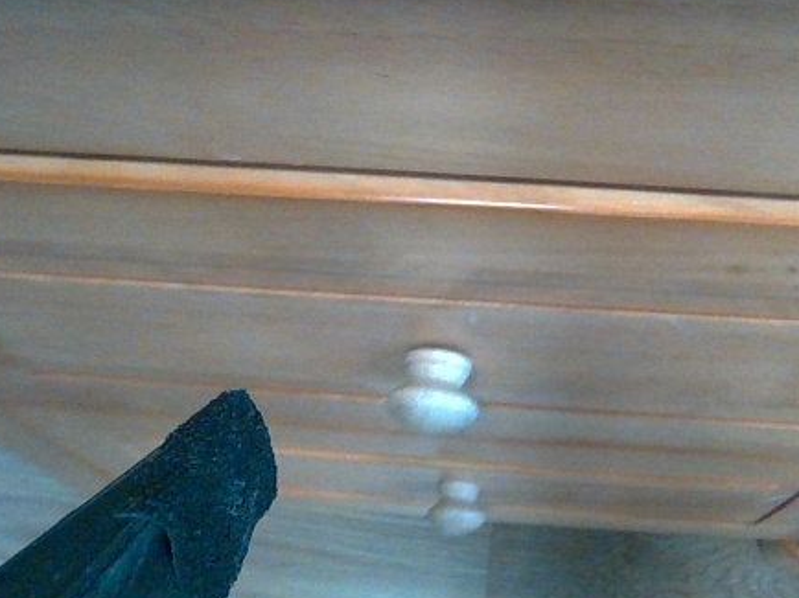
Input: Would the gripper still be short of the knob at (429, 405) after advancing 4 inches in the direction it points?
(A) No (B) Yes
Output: A
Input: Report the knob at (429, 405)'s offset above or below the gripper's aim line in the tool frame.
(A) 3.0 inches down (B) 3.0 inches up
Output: A
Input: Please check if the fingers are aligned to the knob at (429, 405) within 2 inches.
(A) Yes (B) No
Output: B
